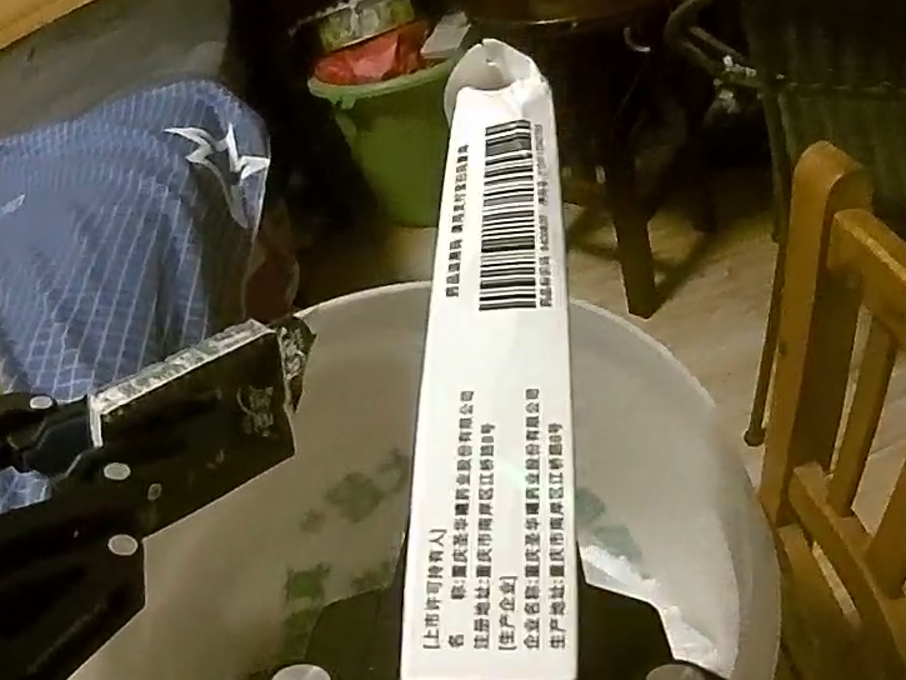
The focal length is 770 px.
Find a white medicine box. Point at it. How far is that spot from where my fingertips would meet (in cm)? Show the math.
Where the fingertips would meet: pixel (493, 552), depth ≈ 12.9 cm
White medicine box: pixel (489, 389), depth ≈ 10.6 cm
Ahead = object depth − fingertip depth = 10.6 − 12.9 = -2.3 cm
Right of the fingertips ≈ -0.1 cm
Down from the fingertips ≈ -3.0 cm
Straight-line distance = √(ahead² + right² + down²) = √((-2.3)² + (-0.1)² + (-3.0)²) = 3.8 cm
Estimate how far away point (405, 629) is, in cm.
8.5
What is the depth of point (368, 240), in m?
1.37
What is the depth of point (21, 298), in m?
0.46
